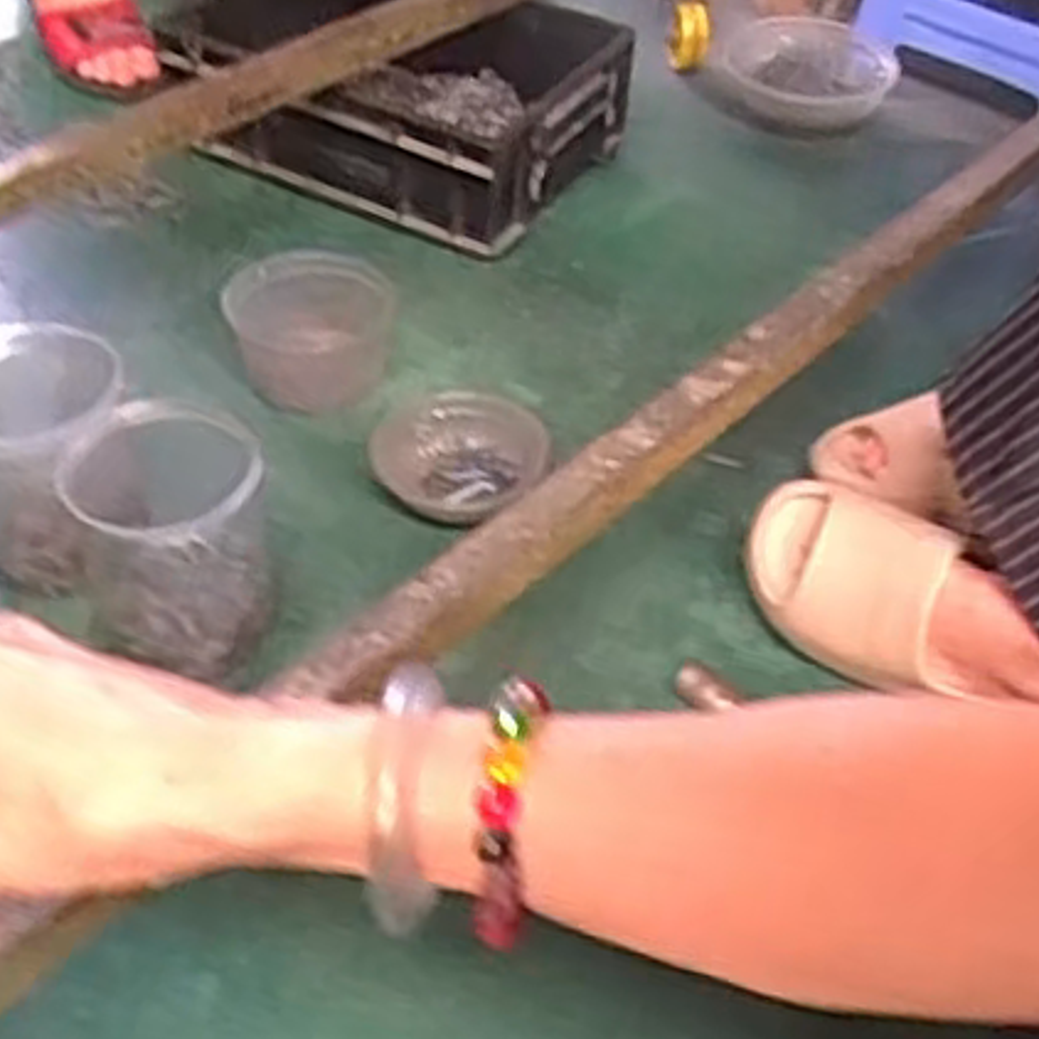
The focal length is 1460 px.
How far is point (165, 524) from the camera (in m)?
0.79
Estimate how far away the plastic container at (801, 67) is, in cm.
145.6
